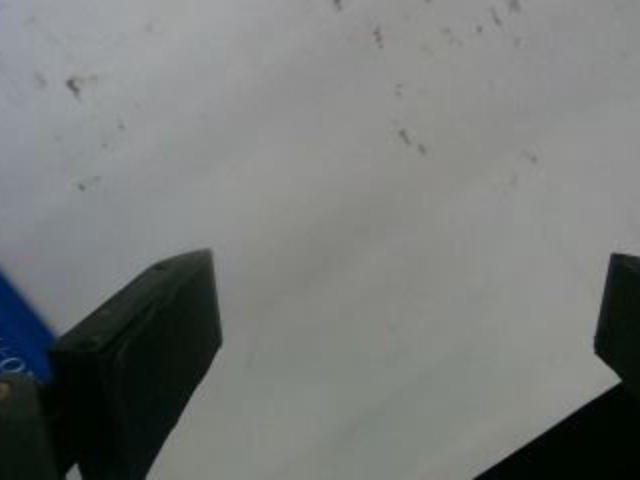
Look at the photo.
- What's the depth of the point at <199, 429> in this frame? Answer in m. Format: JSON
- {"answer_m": 0.210}
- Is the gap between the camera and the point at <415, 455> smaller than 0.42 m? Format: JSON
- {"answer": true}
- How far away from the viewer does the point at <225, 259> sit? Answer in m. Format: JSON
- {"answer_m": 0.200}
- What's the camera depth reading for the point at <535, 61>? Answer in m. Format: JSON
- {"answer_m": 0.187}
